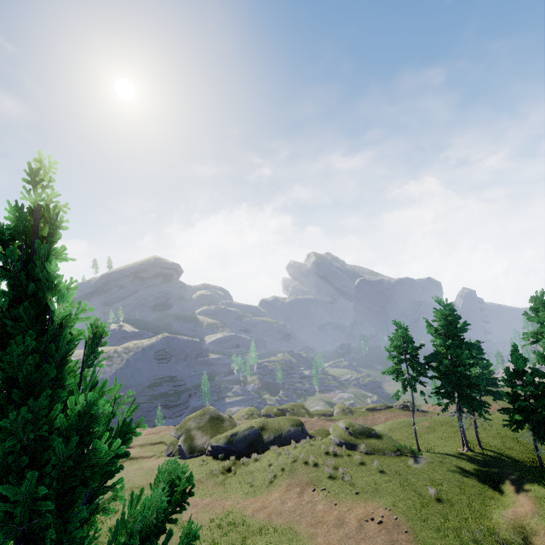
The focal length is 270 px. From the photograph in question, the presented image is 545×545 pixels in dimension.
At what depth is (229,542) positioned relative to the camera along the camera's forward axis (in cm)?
1877

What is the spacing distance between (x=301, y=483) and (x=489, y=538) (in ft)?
43.0

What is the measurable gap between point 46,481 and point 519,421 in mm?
29032

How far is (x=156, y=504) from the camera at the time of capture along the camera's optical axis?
2.55 meters

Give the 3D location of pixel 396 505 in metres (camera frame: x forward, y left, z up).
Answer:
(18.62, -8.47, -15.92)

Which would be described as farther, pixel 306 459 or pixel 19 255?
pixel 306 459

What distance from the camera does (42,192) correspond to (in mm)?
2984

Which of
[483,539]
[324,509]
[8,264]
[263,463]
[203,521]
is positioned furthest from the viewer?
[263,463]

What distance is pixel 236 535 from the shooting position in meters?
19.3

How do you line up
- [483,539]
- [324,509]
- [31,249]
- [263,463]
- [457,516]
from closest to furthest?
1. [31,249]
2. [483,539]
3. [457,516]
4. [324,509]
5. [263,463]

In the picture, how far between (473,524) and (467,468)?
599cm

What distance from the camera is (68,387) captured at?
2.48 meters

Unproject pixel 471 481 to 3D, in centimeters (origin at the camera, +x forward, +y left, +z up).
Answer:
(2042, -1490, -1567)

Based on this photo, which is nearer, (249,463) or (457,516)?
(457,516)

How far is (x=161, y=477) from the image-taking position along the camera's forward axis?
115 inches

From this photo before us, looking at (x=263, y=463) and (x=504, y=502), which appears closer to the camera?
(x=504, y=502)

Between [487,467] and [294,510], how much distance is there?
15523 millimetres

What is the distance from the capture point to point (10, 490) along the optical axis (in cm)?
190

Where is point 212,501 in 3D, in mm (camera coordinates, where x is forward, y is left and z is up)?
(24594, 5418, -20636)

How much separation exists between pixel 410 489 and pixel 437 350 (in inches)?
449

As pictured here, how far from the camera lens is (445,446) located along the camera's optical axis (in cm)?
2658

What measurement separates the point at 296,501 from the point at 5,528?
26.0 meters

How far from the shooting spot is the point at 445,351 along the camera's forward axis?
2531cm
